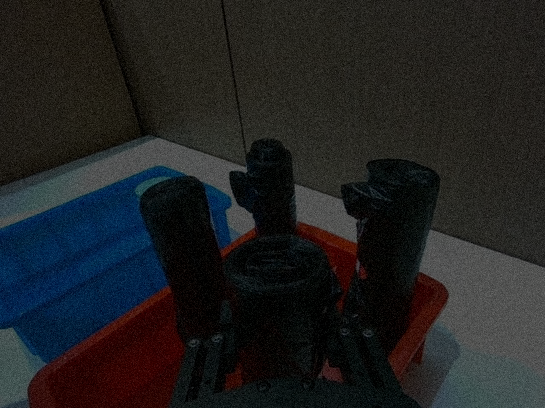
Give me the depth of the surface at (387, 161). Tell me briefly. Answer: The surface at (387, 161) sits about 22.4 cm away.
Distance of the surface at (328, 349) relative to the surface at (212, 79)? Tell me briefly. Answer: roughly 55.4 cm
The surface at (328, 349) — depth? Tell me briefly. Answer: Looks like 13.7 cm.
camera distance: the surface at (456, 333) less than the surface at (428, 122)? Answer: yep
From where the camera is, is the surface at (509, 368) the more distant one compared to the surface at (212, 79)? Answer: nope
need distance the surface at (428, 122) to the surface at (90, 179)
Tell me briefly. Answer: Looks like 61.6 cm.
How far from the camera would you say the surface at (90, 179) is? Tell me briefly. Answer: About 66.9 cm from the camera.
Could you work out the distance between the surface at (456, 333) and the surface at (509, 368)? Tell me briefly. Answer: It comes to 4.2 cm.
